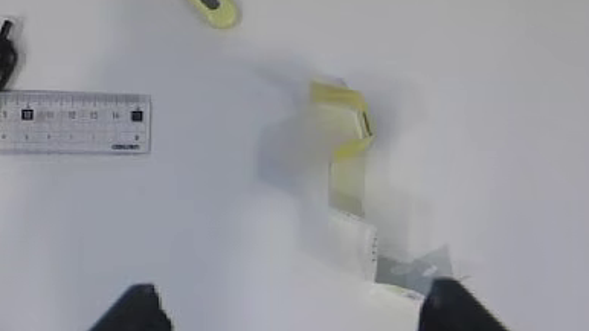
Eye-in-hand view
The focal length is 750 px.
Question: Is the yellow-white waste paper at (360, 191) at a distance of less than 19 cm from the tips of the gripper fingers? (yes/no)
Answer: No.

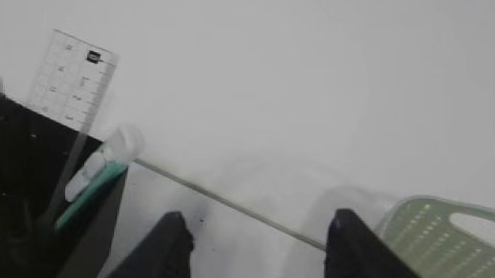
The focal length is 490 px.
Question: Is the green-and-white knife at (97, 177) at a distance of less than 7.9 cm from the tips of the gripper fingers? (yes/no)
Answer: No.

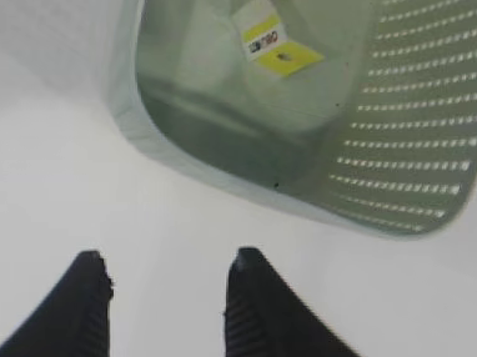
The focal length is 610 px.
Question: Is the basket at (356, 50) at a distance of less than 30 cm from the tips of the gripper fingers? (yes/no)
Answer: Yes.

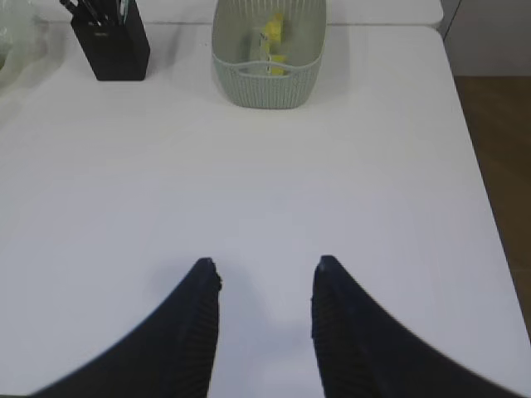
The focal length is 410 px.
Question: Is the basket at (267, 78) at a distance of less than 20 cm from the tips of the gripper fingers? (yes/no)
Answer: No.

